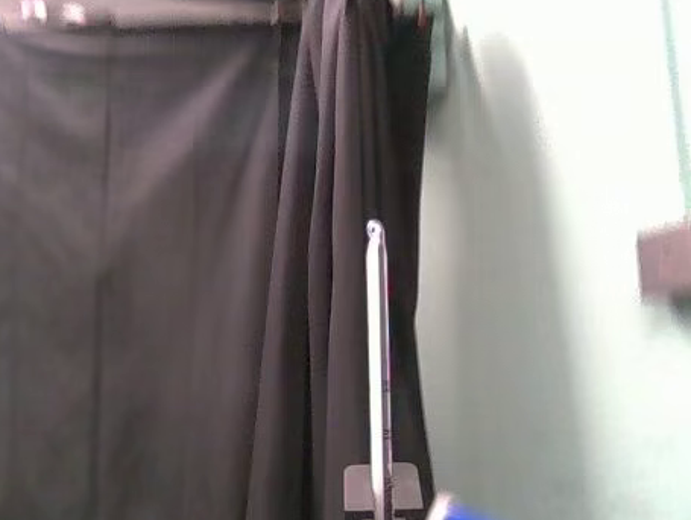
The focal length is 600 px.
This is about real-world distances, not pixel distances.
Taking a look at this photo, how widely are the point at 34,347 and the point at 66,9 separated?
1.570 m

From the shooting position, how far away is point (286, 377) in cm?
107.5

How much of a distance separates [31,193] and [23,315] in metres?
0.265

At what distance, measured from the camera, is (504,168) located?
1152 mm

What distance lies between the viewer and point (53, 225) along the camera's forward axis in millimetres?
1280

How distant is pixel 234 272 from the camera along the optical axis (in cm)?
123.9

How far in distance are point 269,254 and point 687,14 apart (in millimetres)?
808

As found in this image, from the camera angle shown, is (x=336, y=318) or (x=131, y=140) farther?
(x=131, y=140)

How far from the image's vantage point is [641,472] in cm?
80.4

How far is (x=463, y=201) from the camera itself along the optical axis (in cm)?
129.5

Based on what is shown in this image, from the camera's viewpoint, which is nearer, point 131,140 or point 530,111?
point 530,111

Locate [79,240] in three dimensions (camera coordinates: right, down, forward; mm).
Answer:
(-567, -40, 1272)

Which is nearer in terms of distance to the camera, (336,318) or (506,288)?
(336,318)

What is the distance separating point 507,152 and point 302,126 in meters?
0.405

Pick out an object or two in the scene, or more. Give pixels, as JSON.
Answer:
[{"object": "rod", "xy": [378, 347]}]

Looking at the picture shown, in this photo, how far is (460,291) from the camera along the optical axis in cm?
129.2

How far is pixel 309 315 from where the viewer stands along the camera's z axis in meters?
1.074

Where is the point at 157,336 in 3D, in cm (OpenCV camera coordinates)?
(-38.7, 15.8, 122.7)
